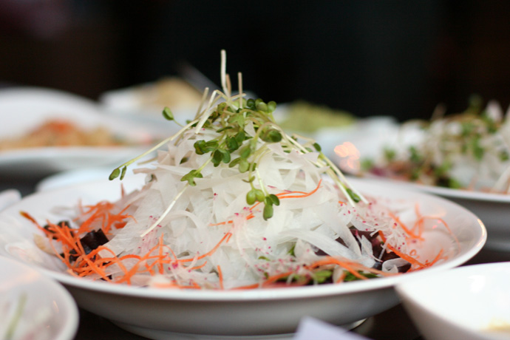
- Report the depth value at the white sprout stem near <331, 173>. I need it in cm. Answer in a sentence.
- It's 37.1 cm away.
- Tell me the distance from the viewpoint to the microgreen cluster near <240, 144>. I need it in cm. Tell me briefly.
- About 34.9 cm from the camera.
- Report the depth value at point <287, 215>. I need it in cm. Tell me briefly.
- Roughly 34.1 cm.
- Work out how far point <137, 228> is from the camera's viewpoint. I need it in cm. Tell me briefly.
- Roughly 34.7 cm.
- Quick one: depth of the shredded daikon salad near <239, 212>, in cm? Tell me briefly.
- Depth: 33.9 cm.
- What's the distance from my viewpoint to point <225, 143>, in cm? Tell me briefly.
- 35.1 cm.
- Can you measure the white sprout stem near <331, 173> to the shredded daikon salad near <239, 212>, in cm? Tell me briefly.
- Straight line: 5.9 cm.
- What's the camera depth reading for point <353, 239>, in cm? Tell me briefly.
- Close to 33.6 cm.
